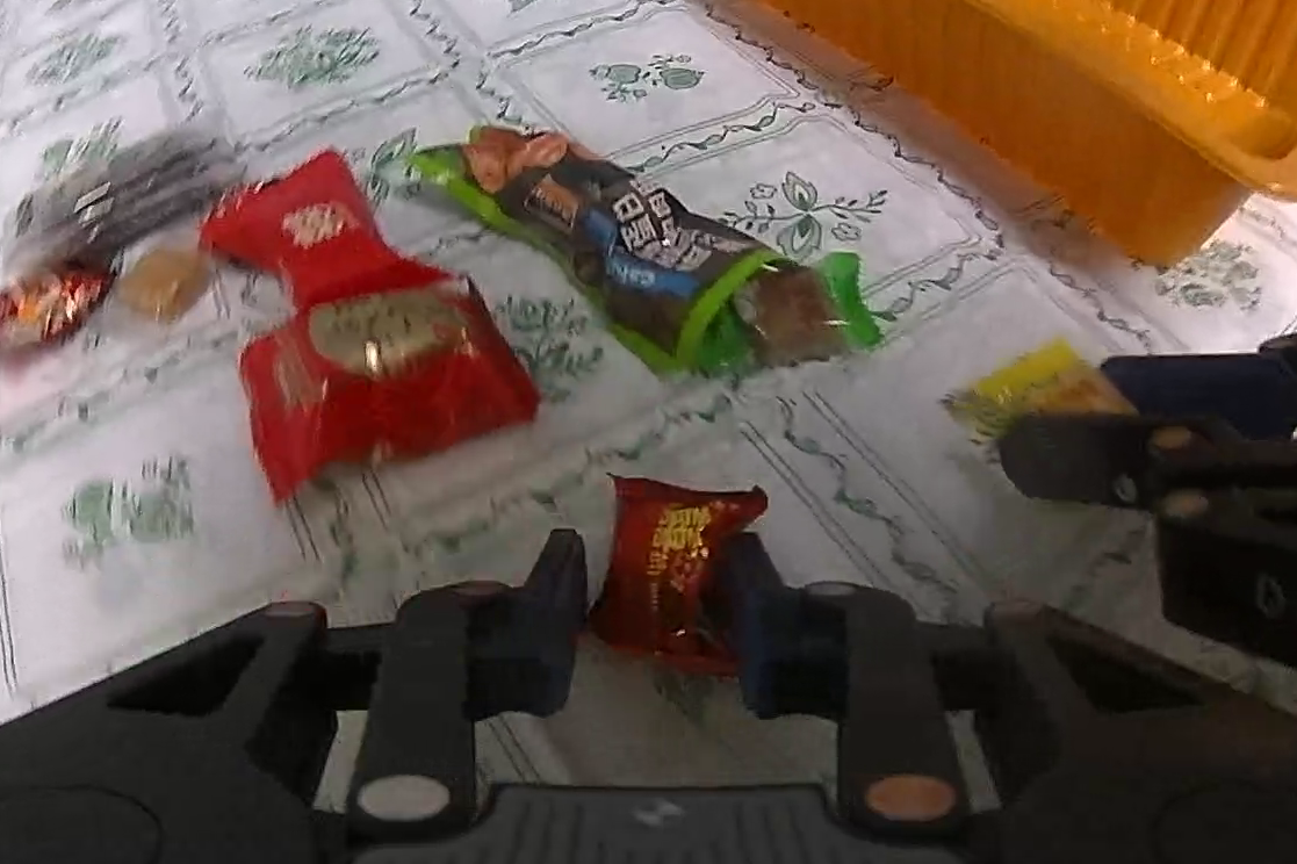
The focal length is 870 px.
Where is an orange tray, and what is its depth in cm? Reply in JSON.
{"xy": [1135, 48], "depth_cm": 33.5}
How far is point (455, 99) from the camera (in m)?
0.291
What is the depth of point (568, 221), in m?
0.225
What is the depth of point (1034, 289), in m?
0.232
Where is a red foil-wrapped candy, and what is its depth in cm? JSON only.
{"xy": [670, 530], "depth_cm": 14.3}
